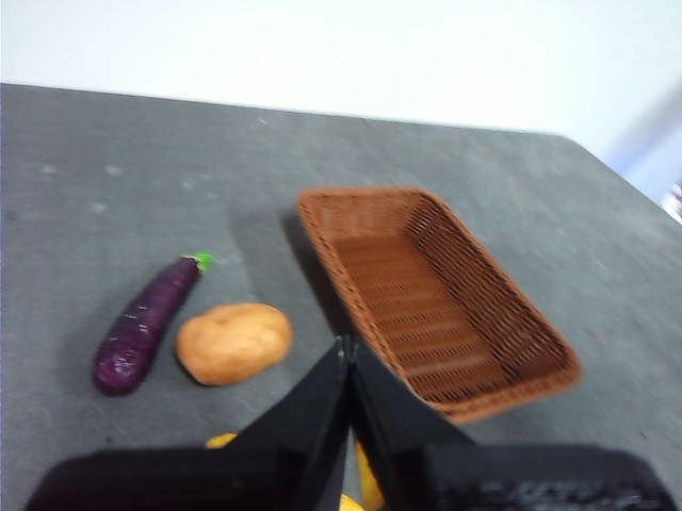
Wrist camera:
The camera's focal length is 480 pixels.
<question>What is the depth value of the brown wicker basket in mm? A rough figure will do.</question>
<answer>531 mm</answer>
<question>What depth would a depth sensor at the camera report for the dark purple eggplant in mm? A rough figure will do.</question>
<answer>351 mm</answer>
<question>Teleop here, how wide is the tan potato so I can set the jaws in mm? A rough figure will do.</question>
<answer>60 mm</answer>
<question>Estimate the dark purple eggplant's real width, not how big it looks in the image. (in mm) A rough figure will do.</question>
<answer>33 mm</answer>
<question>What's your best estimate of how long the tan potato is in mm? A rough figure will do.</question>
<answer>89 mm</answer>
